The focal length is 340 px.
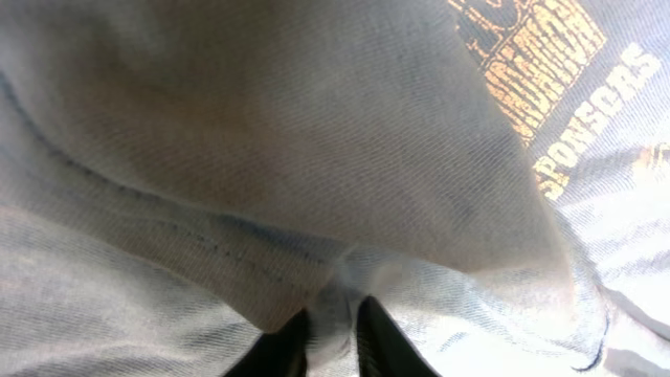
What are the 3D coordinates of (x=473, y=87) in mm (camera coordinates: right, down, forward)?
(32, -24, 78)

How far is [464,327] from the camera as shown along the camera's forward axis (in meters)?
0.114

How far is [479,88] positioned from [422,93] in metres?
0.016

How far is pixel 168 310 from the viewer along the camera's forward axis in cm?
8.4

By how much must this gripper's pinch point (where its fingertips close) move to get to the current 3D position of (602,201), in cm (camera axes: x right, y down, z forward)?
(8.7, -3.0, 1.3)

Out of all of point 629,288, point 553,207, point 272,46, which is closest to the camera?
point 272,46

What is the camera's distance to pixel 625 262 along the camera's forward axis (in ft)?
0.415

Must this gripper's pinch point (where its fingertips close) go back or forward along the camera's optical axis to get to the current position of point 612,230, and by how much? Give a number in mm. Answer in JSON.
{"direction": "forward", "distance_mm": 22}

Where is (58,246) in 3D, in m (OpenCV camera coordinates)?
(-0.056, 0.012, 0.068)

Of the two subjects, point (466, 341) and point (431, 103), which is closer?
point (431, 103)

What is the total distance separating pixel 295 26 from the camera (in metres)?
0.063

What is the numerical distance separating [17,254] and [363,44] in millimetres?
80

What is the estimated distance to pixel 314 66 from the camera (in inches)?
2.63

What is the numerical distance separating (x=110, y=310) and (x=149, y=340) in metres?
0.015

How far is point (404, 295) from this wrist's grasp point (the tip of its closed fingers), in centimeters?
2.2

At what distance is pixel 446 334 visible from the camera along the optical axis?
0.115 meters

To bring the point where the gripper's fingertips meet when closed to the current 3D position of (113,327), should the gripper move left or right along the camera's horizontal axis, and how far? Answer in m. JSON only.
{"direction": "left", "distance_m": 0.053}

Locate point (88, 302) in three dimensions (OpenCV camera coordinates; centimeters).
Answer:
(-5.6, 2.5, 7.6)

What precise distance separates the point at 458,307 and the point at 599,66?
0.078m

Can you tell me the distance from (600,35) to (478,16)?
0.034m

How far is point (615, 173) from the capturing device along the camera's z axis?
0.104m

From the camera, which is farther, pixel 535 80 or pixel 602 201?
pixel 602 201

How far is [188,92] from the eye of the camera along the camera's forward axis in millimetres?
64

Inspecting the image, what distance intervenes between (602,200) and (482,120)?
61 millimetres

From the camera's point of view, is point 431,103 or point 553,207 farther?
point 553,207

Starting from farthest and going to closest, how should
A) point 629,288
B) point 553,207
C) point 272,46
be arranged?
point 629,288, point 553,207, point 272,46

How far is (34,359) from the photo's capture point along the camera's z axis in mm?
79
